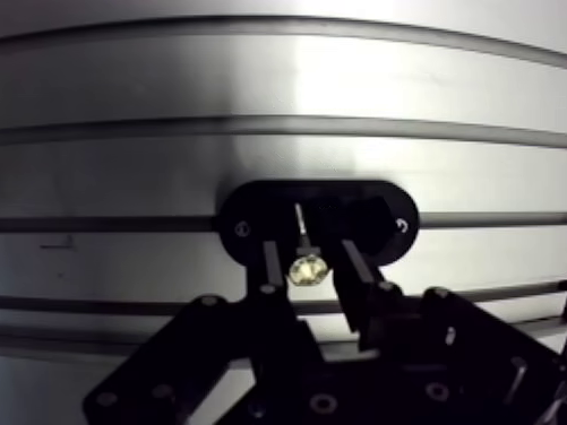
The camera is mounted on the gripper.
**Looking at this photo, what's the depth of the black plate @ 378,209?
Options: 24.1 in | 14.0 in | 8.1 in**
8.1 in

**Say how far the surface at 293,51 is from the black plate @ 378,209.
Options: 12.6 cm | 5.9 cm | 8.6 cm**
8.6 cm

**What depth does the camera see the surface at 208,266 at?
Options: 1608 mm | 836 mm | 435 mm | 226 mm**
226 mm

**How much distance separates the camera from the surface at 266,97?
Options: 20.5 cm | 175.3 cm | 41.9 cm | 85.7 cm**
20.5 cm

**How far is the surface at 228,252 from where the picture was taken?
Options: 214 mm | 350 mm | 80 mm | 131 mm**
214 mm

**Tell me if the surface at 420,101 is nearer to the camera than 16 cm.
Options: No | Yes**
No

